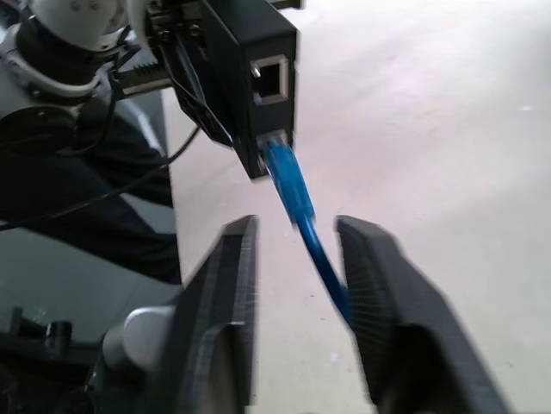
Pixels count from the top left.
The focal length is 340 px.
[request] what is the distance from camera to the surface at <176, 64> minus the distance to the surface at <366, 375>
[reply] 6.6 centimeters
[request] Pick the farther one: the surface at <383, 316> or the surface at <318, 251>.
[reply] The surface at <318, 251>
[request] I need to know if the surface at <358, 293> is closer than 3.2 centimeters to the camera.
[reply] Nope
